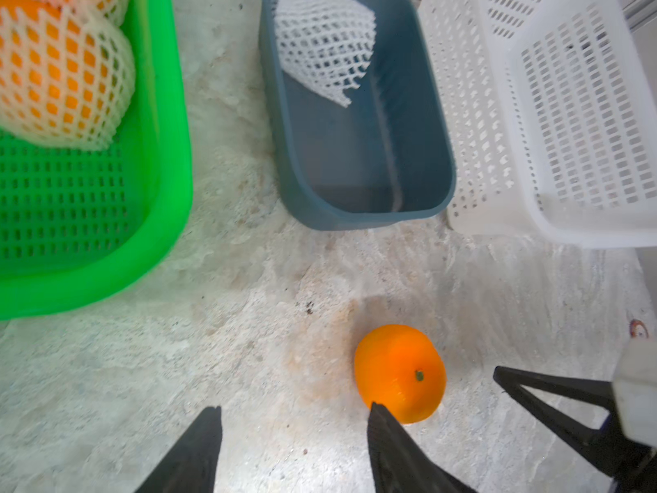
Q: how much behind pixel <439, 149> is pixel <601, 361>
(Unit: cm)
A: around 13.0 centimetres
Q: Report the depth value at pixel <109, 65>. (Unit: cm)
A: around 16.6 centimetres
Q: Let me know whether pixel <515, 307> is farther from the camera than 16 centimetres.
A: yes
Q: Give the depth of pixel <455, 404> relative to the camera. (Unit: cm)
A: around 28.8 centimetres
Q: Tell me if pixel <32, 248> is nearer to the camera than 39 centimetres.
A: yes
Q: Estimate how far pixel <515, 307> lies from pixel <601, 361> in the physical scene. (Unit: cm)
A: around 16.2 centimetres
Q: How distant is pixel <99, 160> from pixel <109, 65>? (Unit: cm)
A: around 6.5 centimetres
